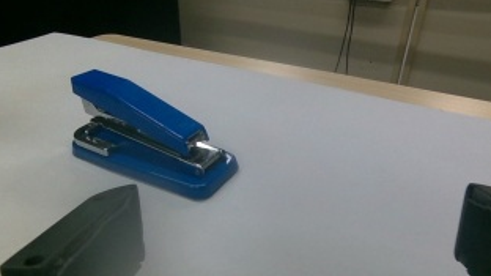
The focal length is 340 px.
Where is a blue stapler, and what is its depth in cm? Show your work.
Position in the image: (140, 139)
Edge pixels: (133, 177), (162, 102)
Size in pixels = √((162 - 133)² + (177 - 102)²) = 80 px
Physical size ≈ 5.7 cm
Distance from the camera = focal length · physical size / size in pixels = 340 · 5.7 / 80 = 24.2 cm
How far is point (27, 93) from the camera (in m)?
0.36
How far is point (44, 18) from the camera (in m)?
0.85
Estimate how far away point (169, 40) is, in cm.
128.7
